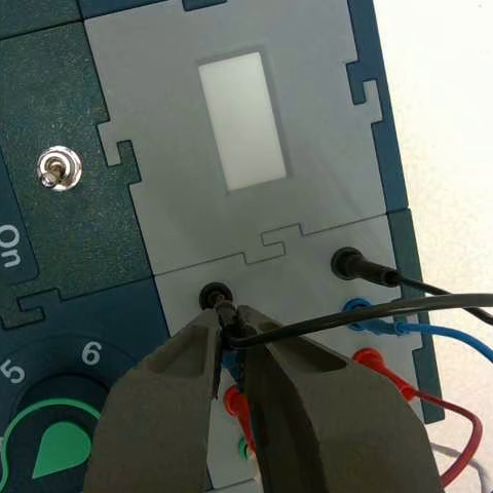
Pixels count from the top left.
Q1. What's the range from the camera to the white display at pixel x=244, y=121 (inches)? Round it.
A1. 7

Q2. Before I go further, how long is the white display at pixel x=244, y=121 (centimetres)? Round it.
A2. 5

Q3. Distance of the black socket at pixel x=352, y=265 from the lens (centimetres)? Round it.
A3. 17

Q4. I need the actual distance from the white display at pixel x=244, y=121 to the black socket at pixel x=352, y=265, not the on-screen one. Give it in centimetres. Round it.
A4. 7

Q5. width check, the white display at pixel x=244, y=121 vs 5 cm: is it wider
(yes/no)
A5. no

